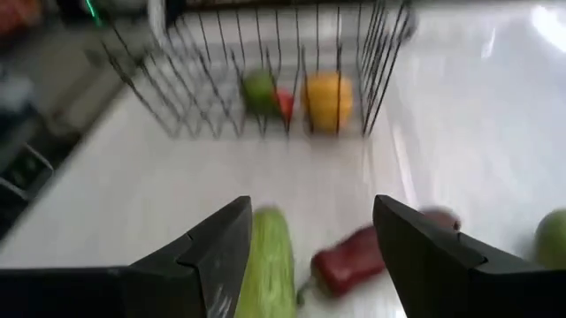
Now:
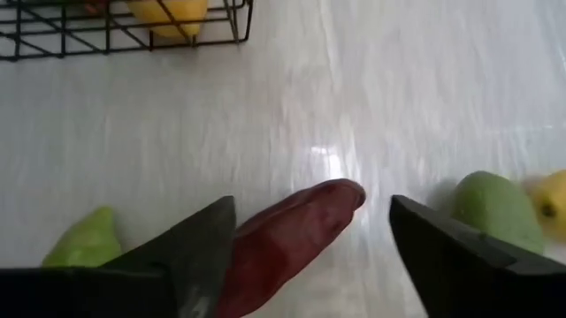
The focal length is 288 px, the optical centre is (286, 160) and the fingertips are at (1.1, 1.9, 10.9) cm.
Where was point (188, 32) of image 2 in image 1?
[339, 125]
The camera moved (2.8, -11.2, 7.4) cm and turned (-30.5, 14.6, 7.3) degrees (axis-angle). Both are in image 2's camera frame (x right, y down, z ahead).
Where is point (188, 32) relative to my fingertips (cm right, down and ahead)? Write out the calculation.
In image 1: (339, 125)
Lens distortion: small
With the camera's turn undone = (339, 125) rotated by (30.5, -14.6, -7.3) degrees = (249, -62)
Shift in y = -62 - 32 = -94 px
Pixels from centre = -62 - 160 = -222 px
Depth = (focal length · move down - pixels from centre · move ahead) / shift = (288 · (-11.2) - (-222) · 7.4) / (-94) = (-3225.6 - (-1642.8)) / (-94) = -1582.8 / (-94) = 16.8 cm
Right of the camera = (x - centre x) · depth / focal length = (188 - 286) · 16.8 / 288 = -5.7 cm
Down from the camera = (y - centre y) · depth / focal length = (32 - 160) · 16.8 / 288 = -7.5 cm
From the fingertips = (right, down, depth) - fingertips = (-5.7, -7.5, 16.8) - (1.1, 1.9, 10.9) = (-6.8, -9.4, 5.9) cm
Is that point where the fingertips would close? no
